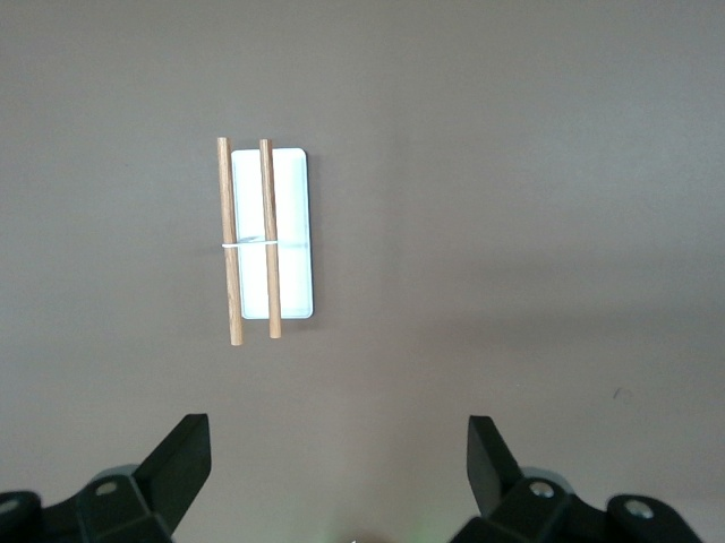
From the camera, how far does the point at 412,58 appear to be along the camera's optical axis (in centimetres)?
59.3

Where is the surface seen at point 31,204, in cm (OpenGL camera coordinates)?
(-49.4, 10.7, -64.1)

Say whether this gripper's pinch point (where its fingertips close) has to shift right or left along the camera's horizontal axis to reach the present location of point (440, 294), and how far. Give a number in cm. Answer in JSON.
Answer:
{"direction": "right", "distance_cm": 11.7}

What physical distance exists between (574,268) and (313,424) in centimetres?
44.9

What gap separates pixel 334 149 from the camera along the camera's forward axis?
0.61 metres

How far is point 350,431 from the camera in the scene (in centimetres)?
66.9

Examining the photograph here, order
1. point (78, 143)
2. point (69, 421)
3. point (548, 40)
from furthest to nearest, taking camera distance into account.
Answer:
point (69, 421) → point (78, 143) → point (548, 40)

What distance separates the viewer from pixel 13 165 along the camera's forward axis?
63.5cm

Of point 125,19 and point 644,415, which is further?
point 644,415

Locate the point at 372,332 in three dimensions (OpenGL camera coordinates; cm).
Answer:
(0.9, -8.2, -64.7)

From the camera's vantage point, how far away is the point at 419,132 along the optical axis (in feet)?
1.99

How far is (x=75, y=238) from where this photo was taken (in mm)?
646

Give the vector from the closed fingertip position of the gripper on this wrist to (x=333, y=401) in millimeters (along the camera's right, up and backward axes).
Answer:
(-39, -126, -499)

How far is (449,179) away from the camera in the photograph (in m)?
0.61

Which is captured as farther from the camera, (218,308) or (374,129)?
(218,308)

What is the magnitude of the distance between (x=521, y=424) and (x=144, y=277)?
606 millimetres

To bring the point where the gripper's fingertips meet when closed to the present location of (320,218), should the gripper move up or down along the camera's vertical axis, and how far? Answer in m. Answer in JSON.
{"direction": "up", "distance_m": 0.144}

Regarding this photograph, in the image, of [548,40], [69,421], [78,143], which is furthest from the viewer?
[69,421]

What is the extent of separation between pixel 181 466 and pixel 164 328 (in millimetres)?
586

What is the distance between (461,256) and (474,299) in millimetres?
65

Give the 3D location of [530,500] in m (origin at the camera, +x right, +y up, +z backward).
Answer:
(0.038, -0.052, -0.101)

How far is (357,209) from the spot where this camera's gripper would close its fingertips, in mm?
485

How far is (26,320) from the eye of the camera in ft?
2.18

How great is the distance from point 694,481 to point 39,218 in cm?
105.7

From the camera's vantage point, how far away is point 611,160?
60.0 cm

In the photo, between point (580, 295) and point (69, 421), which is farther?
point (69, 421)

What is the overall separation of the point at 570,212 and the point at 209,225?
0.51 meters
